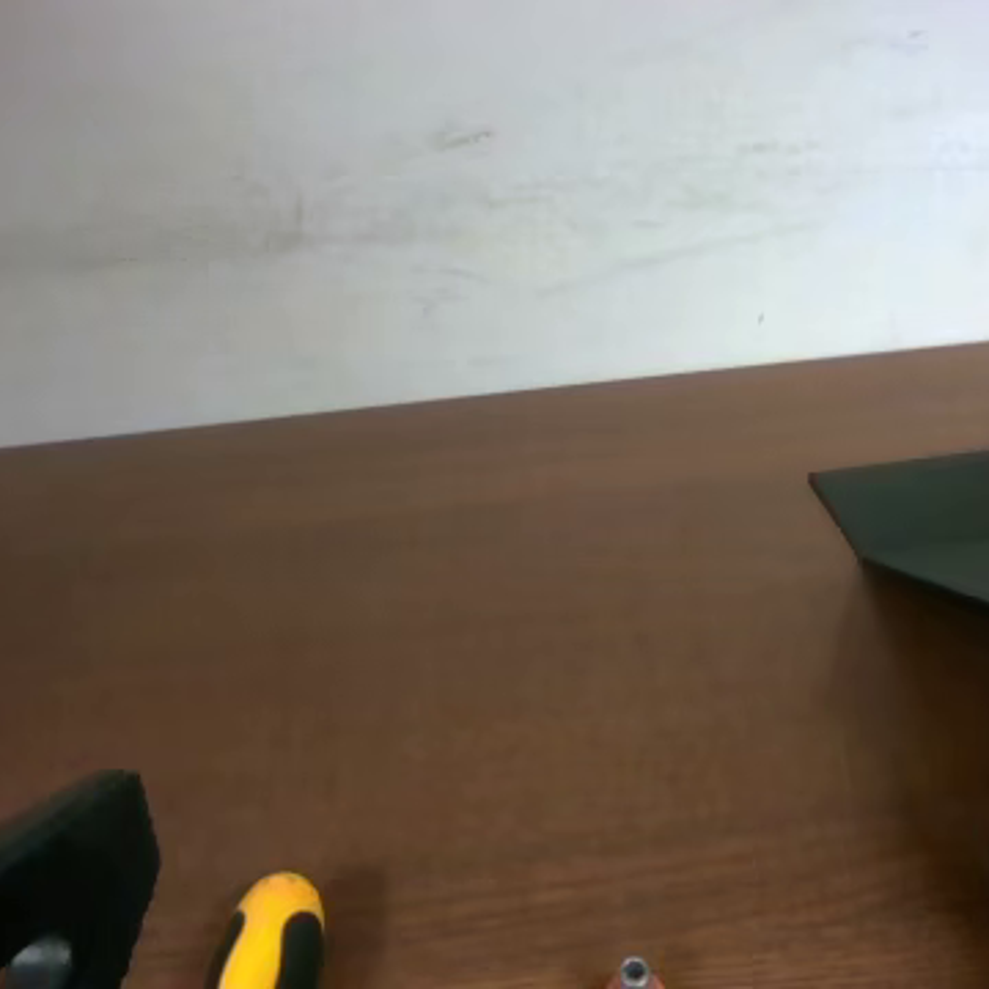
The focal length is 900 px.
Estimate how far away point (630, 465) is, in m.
0.524
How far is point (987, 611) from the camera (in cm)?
31.8
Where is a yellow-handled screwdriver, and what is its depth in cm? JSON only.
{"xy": [276, 943], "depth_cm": 23.7}
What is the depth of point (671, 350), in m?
0.633
